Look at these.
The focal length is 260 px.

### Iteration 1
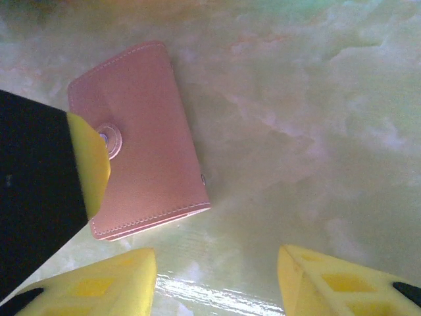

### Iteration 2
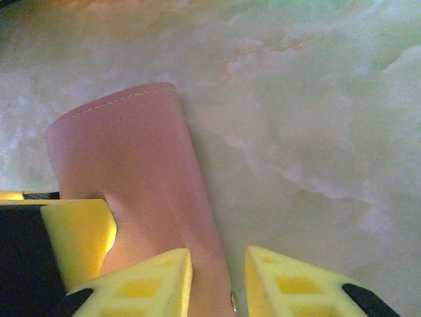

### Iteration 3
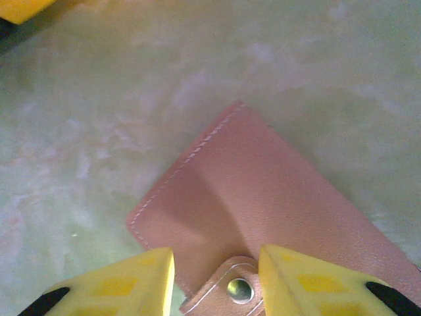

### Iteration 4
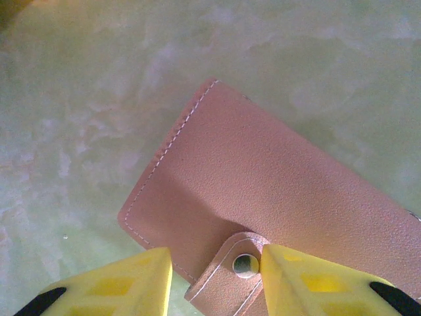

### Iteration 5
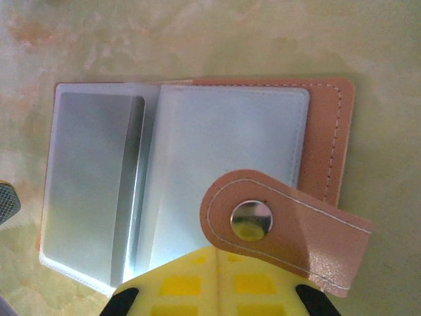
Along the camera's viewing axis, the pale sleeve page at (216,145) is 91mm out.
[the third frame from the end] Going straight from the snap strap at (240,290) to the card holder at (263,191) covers 39mm.
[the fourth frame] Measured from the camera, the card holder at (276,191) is 91mm away.
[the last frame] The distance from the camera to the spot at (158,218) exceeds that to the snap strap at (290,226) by 31mm.
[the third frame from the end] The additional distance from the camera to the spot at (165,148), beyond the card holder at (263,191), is 29mm.
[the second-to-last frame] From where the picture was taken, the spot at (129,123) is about 124mm away.
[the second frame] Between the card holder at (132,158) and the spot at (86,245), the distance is 36mm.
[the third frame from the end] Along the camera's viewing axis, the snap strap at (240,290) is 97mm out.
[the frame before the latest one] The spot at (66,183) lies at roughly 136mm from the camera.
